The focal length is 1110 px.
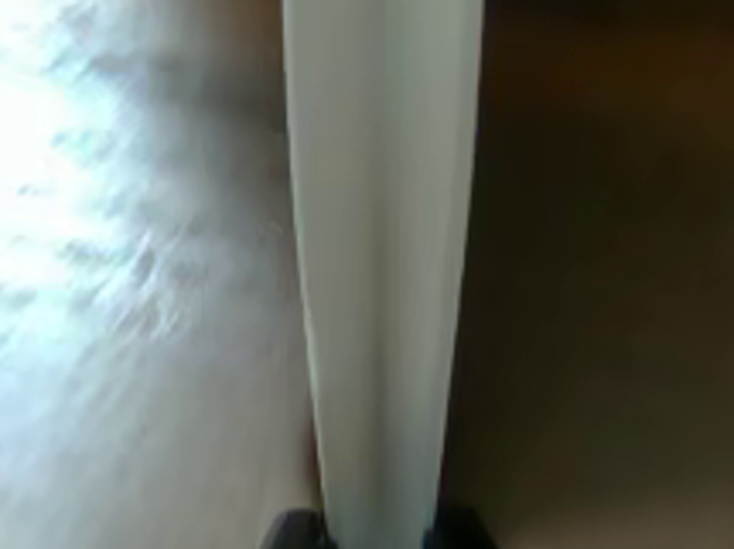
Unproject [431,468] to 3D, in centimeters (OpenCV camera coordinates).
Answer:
(0.6, 1.7, 9.7)

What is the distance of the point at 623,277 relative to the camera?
8.5cm

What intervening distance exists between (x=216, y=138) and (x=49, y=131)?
1.2 cm

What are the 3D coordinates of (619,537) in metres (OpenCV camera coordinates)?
(0.023, 0.024, 0.104)

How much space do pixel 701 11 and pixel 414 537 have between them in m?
0.052

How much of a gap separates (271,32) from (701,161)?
0.104 ft

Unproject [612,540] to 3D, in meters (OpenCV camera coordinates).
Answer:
(0.022, 0.024, 0.104)

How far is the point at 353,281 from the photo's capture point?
0.085 meters

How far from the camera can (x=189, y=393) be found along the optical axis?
0.094 metres

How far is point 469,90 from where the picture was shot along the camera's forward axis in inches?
2.94

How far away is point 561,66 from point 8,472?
6.1 cm

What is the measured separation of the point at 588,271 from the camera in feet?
0.277

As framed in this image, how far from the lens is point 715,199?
80 mm

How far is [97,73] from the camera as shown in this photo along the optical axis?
7.5 centimetres

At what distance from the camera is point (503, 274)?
0.278ft

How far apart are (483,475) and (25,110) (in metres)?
0.050

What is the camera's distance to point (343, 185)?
80 mm

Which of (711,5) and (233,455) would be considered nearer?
(711,5)

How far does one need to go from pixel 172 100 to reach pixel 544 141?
0.086 feet

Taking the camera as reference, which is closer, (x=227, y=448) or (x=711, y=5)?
(x=711, y=5)

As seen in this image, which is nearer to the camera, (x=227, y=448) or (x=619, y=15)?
(x=619, y=15)
